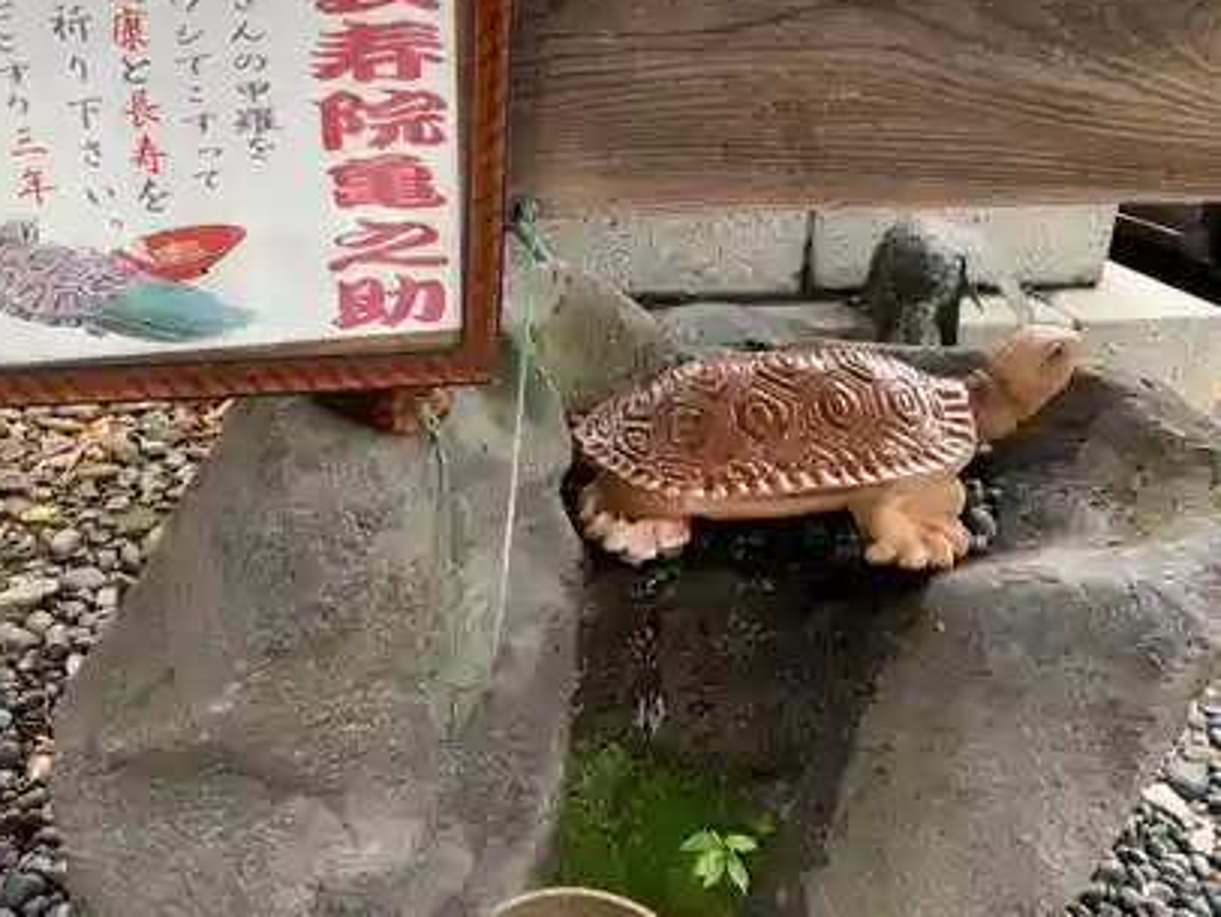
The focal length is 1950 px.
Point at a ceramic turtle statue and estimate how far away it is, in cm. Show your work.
Location: (810, 446)
Edges: (581, 494), (1069, 380)
Size in pixels = sqrt((1069 - 581)^2 + (494 - 380)^2) = 501 px
Actual size: about 33.0 cm
Depth = focal length * actual size / size in pixels = 1950 * 33.0 / 501 = 128.4 cm
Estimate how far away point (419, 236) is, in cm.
101.3
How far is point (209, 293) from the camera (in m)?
1.00
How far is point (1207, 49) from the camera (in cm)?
108.3
